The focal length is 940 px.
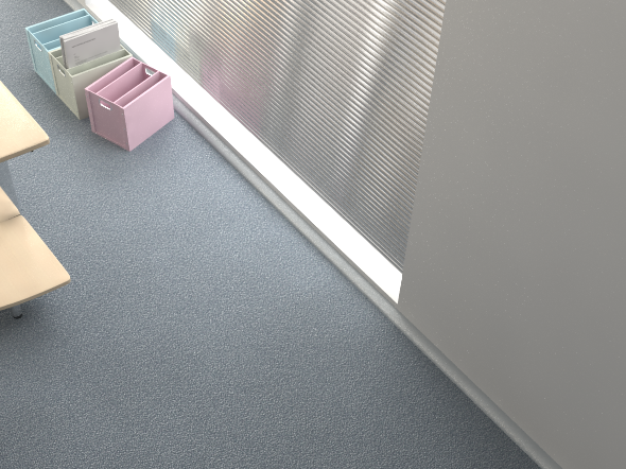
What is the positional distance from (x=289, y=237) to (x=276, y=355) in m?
0.50

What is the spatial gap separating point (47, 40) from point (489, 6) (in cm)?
214

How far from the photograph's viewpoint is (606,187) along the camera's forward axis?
1984 mm

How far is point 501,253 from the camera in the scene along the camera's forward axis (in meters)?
2.38

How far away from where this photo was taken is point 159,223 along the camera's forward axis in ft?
10.5

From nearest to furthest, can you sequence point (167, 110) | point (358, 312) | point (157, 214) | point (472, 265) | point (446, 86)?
point (446, 86) < point (472, 265) < point (358, 312) < point (157, 214) < point (167, 110)

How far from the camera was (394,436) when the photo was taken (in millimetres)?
2641

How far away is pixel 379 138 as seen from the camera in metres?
2.75

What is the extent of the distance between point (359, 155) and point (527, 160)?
0.81m

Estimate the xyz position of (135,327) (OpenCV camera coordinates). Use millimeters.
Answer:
(-543, 285, 2887)

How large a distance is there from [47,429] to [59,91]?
1.49 metres

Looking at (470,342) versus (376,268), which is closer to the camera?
(470,342)

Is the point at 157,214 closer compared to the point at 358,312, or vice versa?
the point at 358,312

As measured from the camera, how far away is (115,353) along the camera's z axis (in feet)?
9.23

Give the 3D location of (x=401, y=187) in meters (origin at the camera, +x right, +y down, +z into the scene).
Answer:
(0.26, -0.14, 2.76)

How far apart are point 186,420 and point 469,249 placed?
0.93m

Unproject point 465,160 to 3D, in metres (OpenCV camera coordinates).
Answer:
(0.38, -0.18, 2.35)

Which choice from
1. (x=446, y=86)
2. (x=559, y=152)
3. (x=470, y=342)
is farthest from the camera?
(x=470, y=342)

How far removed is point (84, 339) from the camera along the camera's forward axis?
2.85 m

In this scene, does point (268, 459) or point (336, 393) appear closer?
point (268, 459)

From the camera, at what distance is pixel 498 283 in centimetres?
244

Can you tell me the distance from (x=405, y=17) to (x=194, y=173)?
1.22m

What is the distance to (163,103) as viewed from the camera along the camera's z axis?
3502 mm
